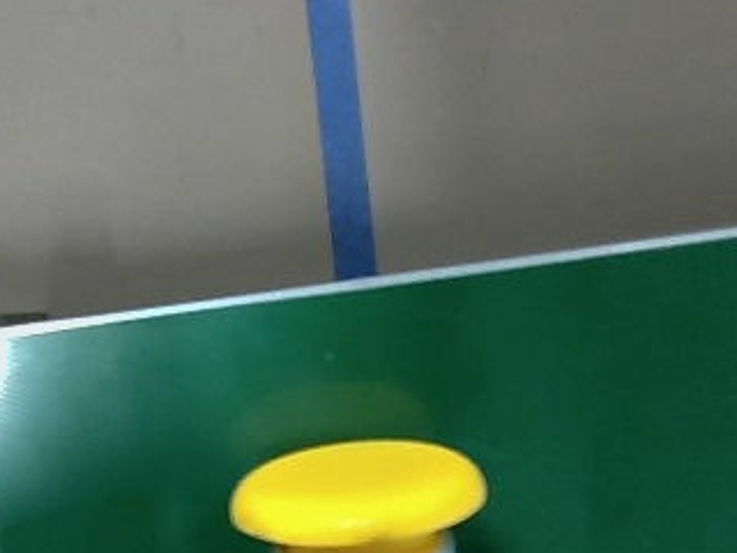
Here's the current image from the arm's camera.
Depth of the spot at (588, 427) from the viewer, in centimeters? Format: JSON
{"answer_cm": 19.3}
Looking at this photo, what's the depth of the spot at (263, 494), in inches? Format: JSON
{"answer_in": 6.9}
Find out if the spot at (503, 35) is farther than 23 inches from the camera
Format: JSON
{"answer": false}
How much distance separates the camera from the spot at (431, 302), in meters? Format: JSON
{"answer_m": 0.189}
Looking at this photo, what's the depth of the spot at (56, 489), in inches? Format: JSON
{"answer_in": 7.1}
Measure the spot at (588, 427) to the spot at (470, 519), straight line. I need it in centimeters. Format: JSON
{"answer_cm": 2.6}
